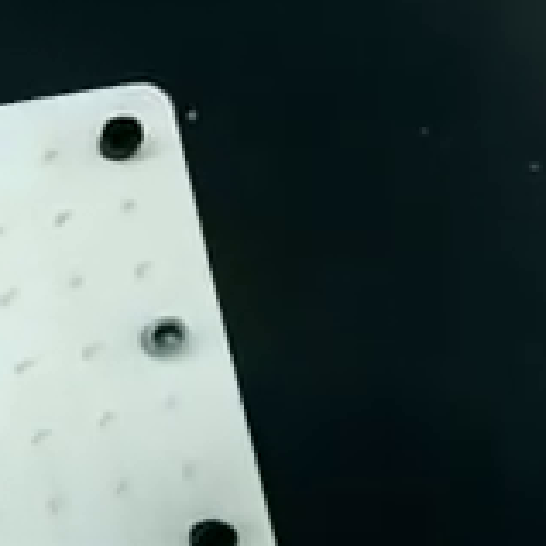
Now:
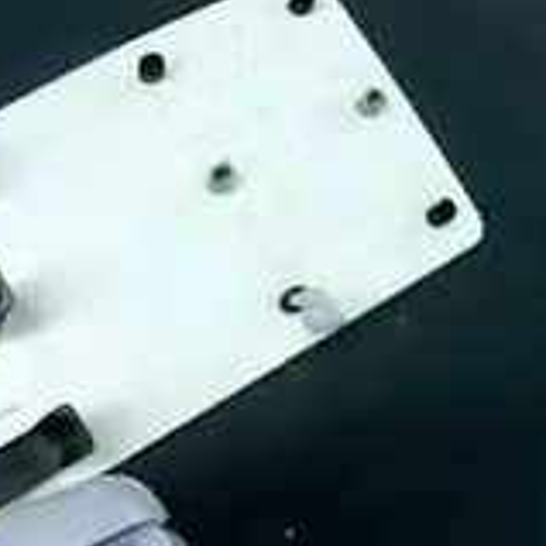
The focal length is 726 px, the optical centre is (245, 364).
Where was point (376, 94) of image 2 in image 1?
[173, 325]
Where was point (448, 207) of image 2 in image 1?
[224, 533]
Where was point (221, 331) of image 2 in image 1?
out of view
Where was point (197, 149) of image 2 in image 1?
out of view
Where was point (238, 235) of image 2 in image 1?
out of view
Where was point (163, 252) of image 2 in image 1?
out of view
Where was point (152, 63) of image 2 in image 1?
out of view
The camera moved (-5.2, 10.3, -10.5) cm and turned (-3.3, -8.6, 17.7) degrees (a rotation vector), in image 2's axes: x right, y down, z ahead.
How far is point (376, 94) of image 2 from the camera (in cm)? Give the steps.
Same point in image 1: (173, 325)
Lens distortion: too large to triangulate
Depth by eye ≈ 30.9 cm
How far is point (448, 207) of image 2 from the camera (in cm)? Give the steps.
Same point in image 1: (224, 533)
Lens distortion: too large to triangulate
Depth by eye ≈ 30.9 cm
